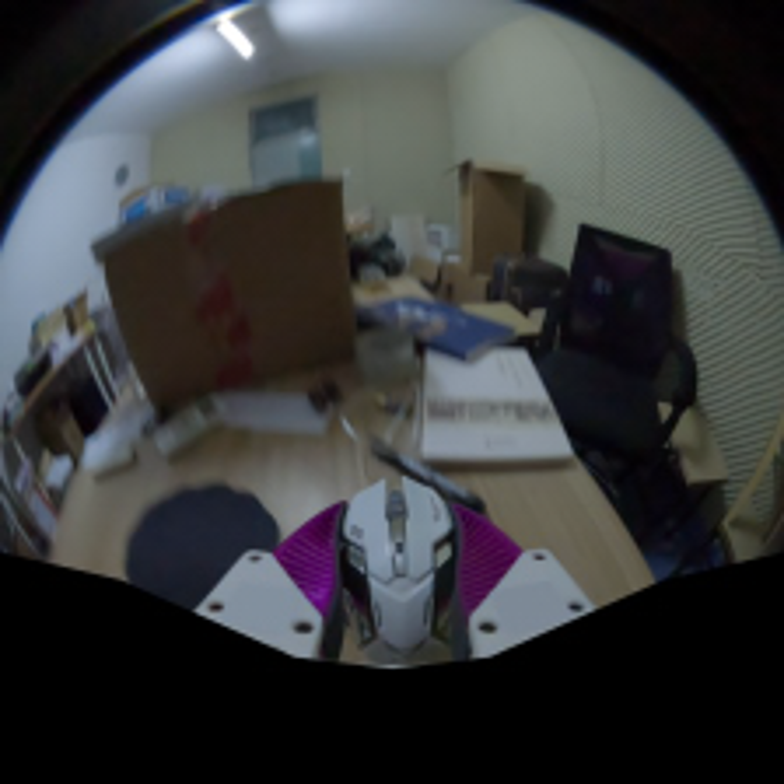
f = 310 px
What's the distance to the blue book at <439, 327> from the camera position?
56.2 centimetres

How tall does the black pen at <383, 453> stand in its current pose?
1.5 centimetres

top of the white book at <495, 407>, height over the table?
1.8 centimetres

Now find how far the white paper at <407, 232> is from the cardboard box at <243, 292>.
299.9 centimetres

